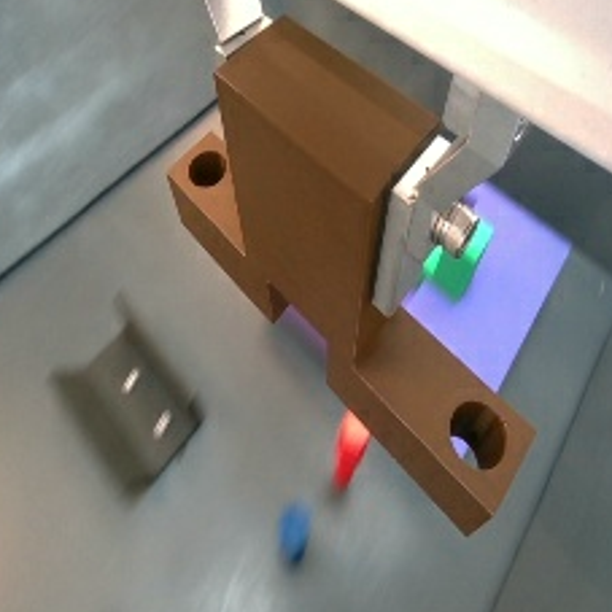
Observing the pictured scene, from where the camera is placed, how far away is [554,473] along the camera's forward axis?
39.5cm

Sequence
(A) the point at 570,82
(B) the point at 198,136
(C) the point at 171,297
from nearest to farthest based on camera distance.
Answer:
(A) the point at 570,82 < (C) the point at 171,297 < (B) the point at 198,136

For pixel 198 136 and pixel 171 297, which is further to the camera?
pixel 198 136

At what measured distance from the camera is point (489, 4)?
2.48 inches

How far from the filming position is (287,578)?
35.9 cm

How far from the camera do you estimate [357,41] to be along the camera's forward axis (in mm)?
590

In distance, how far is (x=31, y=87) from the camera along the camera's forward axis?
46.9cm

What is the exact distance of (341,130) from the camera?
0.381 feet

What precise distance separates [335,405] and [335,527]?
8.7 cm

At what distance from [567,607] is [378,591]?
0.140 metres

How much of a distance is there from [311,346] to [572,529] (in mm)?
259

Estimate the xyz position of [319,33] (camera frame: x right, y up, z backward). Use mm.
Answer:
(20, 306, -625)

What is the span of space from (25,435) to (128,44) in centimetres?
37.0

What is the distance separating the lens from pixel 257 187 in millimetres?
146

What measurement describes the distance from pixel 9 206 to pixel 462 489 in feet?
1.708

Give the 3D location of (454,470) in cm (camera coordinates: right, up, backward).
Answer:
(5.3, -4.4, -15.2)

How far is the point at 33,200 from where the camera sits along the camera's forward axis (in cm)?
47.8

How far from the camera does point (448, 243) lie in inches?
4.35

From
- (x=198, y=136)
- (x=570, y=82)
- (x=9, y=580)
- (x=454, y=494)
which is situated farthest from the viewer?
(x=198, y=136)

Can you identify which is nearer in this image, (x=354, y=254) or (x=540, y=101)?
(x=540, y=101)

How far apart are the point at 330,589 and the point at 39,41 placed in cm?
53.6

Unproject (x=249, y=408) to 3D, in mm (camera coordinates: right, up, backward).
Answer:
(-56, -77, -418)
